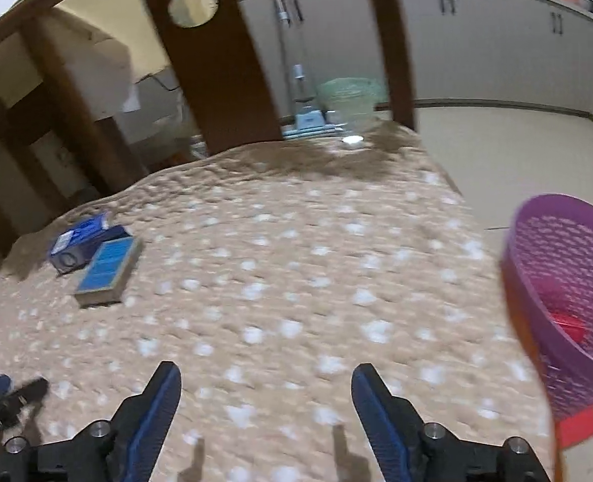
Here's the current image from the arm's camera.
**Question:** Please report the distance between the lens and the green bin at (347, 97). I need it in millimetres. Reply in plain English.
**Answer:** From where the picture was taken, the green bin at (347, 97) is about 1225 millimetres away.

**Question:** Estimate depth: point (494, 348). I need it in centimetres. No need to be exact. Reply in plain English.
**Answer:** Point (494, 348) has a depth from the camera of 15 centimetres.

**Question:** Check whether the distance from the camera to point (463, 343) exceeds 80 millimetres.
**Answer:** Yes.

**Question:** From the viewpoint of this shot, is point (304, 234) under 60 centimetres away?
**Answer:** Yes.

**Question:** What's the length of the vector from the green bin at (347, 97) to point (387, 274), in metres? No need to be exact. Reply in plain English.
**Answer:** The straight-line distance between the green bin at (347, 97) and point (387, 274) is 1.21 metres.

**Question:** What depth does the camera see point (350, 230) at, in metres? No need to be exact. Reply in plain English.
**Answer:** The camera sees point (350, 230) at a depth of 0.25 metres.

